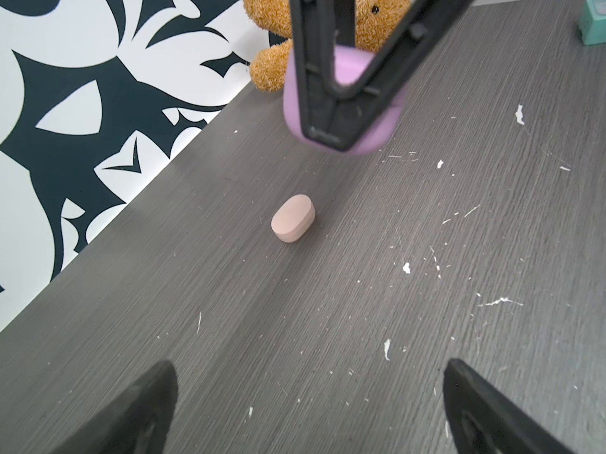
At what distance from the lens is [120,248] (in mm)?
474

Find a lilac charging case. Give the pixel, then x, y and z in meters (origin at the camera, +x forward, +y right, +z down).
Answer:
(294, 122), at (0.088, -0.003, -0.032)

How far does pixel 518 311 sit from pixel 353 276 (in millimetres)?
140

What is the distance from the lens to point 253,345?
0.29 m

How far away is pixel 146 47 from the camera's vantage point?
1.759 ft

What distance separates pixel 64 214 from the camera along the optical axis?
1.668 ft

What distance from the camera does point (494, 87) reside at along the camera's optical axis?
1.211 feet

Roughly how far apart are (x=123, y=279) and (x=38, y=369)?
143 millimetres

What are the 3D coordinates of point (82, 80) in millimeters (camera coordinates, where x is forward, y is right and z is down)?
(479, -382, -238)

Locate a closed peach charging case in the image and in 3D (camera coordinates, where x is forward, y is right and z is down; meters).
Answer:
(293, 217), at (0.338, -0.010, -0.012)

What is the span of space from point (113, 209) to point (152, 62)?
0.944 ft

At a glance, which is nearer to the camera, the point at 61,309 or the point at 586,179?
the point at 586,179

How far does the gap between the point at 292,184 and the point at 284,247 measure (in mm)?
102

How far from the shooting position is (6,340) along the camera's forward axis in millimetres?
448

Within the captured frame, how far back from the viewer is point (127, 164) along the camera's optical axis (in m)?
0.56

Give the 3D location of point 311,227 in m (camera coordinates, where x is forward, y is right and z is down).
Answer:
(0.349, 0.012, 0.000)

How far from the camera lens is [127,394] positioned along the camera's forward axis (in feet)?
0.25

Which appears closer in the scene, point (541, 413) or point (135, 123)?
point (541, 413)

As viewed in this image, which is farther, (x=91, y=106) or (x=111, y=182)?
(x=111, y=182)
